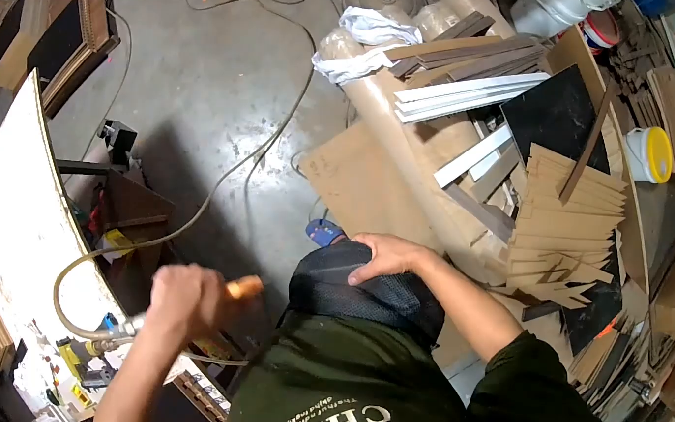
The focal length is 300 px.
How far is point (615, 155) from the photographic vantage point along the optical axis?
76.8cm

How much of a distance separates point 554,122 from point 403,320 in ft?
2.57

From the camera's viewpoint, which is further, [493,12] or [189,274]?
[493,12]

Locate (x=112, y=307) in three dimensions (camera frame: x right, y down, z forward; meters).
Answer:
(-0.478, 0.207, 0.486)

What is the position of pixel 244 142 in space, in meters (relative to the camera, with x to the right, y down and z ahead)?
(-0.405, -0.293, 1.248)

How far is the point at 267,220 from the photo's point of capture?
4.196ft

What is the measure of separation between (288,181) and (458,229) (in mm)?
716

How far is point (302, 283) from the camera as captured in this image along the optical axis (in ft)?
1.48

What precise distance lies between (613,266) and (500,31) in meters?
1.12

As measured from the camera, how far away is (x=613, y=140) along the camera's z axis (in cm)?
75.4

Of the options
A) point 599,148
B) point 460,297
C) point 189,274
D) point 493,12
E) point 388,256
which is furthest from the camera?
point 493,12

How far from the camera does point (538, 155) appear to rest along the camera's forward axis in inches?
29.16

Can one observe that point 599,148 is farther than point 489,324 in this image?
Yes

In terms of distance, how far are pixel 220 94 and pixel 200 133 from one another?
0.638 ft

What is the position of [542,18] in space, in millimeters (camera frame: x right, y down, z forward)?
(947, -894, 951)

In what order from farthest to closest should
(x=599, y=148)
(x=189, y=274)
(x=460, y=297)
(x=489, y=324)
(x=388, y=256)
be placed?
(x=599, y=148) → (x=388, y=256) → (x=460, y=297) → (x=489, y=324) → (x=189, y=274)

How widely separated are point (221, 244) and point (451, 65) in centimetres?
114.2

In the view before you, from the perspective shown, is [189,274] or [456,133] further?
[456,133]

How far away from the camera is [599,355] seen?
48.80 inches

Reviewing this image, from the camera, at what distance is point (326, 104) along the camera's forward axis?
123.0cm

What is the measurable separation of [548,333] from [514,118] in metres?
0.89

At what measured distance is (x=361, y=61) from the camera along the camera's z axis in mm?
921

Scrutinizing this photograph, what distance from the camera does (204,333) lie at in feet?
0.88
